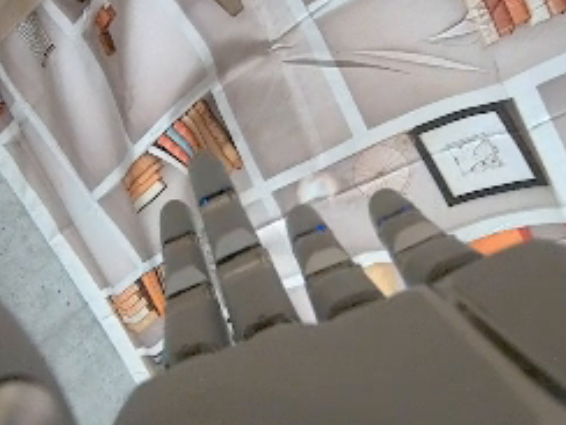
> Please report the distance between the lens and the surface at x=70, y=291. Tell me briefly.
The range from the camera to the surface at x=70, y=291 is 104.0 cm.
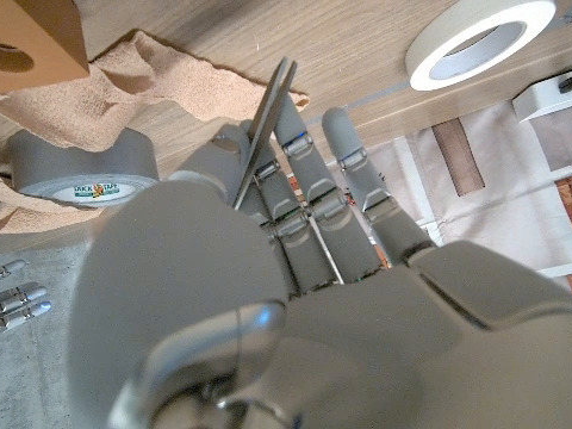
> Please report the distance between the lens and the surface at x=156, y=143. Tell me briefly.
The range from the camera to the surface at x=156, y=143 is 33.7 cm.
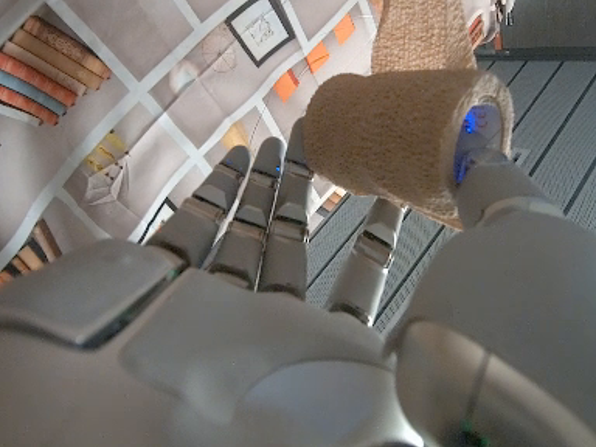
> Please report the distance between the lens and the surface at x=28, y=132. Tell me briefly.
The range from the camera to the surface at x=28, y=132 is 51.9 cm.
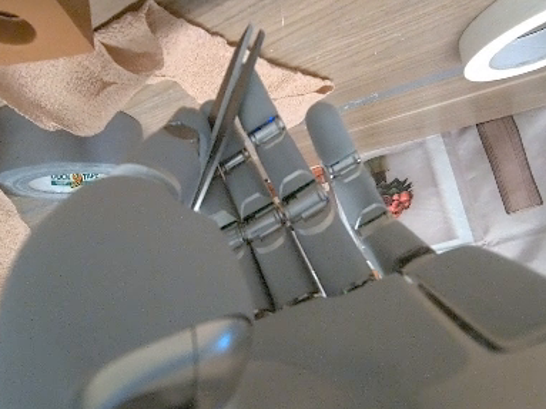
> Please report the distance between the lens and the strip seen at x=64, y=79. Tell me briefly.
The range from the camera to the strip seen at x=64, y=79 is 19.8 cm.
